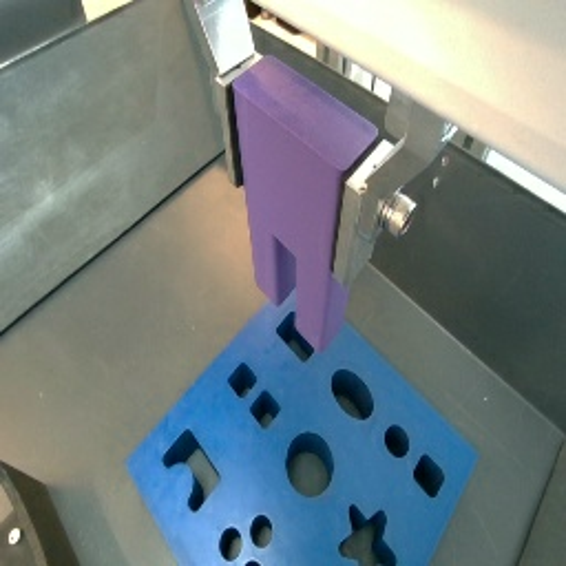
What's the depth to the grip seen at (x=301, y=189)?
Around 12 centimeters.
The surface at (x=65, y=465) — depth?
Somewhere near 36 centimeters.
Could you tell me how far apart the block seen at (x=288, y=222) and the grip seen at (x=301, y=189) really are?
They're about 2 centimeters apart.
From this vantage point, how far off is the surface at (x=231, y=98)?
It's about 13 centimeters away.
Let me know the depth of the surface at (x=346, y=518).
About 29 centimeters.
